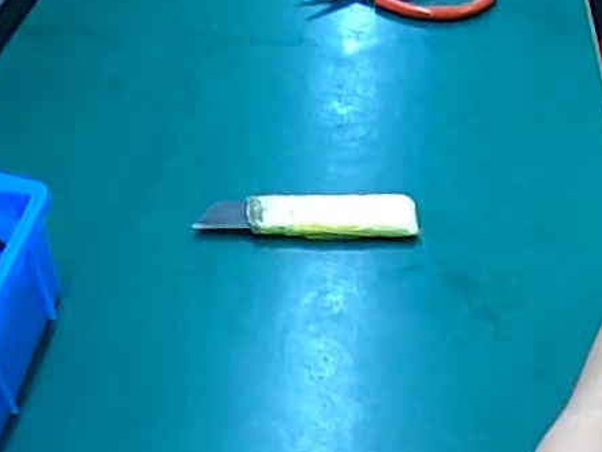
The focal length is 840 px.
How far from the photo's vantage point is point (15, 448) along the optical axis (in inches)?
13.53

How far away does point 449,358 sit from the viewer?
36.4cm

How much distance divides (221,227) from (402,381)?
0.383 feet

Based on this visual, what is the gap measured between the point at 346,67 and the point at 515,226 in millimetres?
152

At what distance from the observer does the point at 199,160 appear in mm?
447

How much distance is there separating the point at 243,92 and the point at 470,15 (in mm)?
162

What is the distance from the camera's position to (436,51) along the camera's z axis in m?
0.512

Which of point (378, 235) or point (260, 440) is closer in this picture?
point (260, 440)

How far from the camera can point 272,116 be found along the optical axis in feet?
1.549

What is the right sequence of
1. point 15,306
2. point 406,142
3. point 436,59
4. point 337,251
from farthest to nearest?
point 436,59 → point 406,142 → point 337,251 → point 15,306

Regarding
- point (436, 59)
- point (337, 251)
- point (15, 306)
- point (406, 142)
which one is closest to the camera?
point (15, 306)

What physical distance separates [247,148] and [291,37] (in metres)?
0.113

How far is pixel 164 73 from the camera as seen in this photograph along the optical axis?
49.7 cm

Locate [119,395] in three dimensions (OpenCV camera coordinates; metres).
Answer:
(-0.078, 0.073, 0.362)

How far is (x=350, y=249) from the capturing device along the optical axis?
0.405 meters

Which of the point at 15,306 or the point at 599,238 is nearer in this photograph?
the point at 15,306

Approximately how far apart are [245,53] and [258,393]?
0.239 m

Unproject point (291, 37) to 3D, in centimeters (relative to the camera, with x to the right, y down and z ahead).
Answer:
(-0.6, -12.0, 53.4)

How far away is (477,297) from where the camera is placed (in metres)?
0.385

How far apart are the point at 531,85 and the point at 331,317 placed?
212mm

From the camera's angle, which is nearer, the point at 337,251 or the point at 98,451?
the point at 98,451

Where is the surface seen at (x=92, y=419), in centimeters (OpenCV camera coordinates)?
(-8.8, 8.1, 35.5)

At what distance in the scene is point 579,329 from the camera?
0.366 meters
